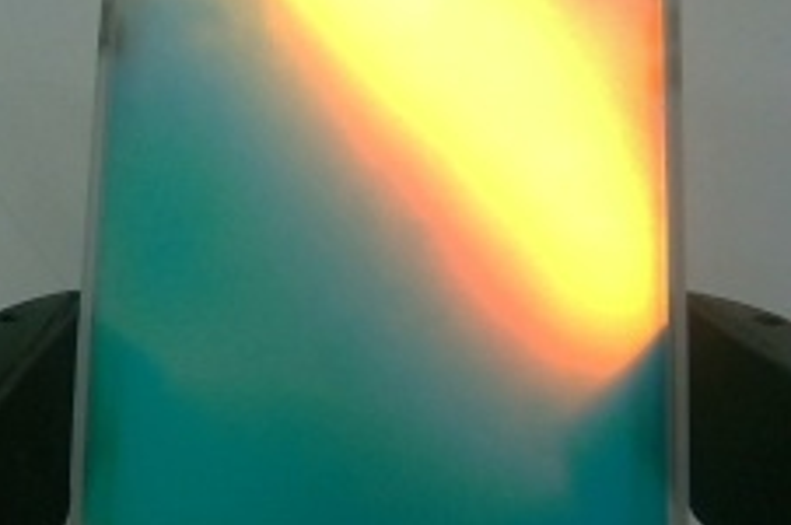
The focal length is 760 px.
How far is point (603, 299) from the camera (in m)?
0.083
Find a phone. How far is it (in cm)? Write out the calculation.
Position in the image: (379, 502)
Edges: (89, 301), (677, 301)
Apparent size = 677 - 89 = 588 px
Real size ≈ 6.5 cm
Depth = focal length · real size / apparent size = 760 · 6.5 / 588 = 8.4 cm
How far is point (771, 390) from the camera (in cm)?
7.5
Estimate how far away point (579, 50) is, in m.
0.085
